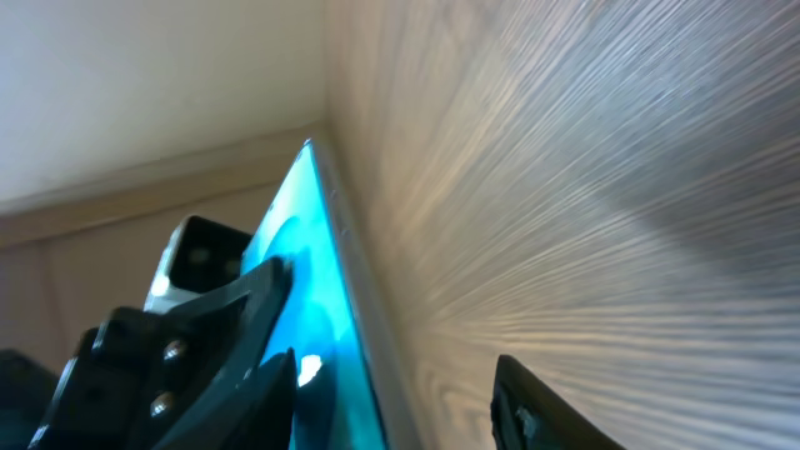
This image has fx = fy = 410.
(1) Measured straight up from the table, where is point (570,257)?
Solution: Approx. 0.0 cm
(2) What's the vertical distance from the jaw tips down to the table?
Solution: Approx. 13.0 cm
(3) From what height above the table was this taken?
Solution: Approx. 14.3 cm
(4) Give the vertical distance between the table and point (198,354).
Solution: Approx. 18.8 cm
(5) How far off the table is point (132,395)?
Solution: Approx. 21.4 cm
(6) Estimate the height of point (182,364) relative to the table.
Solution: Approx. 19.3 cm
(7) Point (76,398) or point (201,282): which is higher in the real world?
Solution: Point (76,398)
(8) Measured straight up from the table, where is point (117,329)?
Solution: Approx. 21.6 cm
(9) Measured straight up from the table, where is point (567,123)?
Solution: Approx. 0.0 cm
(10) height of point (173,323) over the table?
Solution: Approx. 19.5 cm
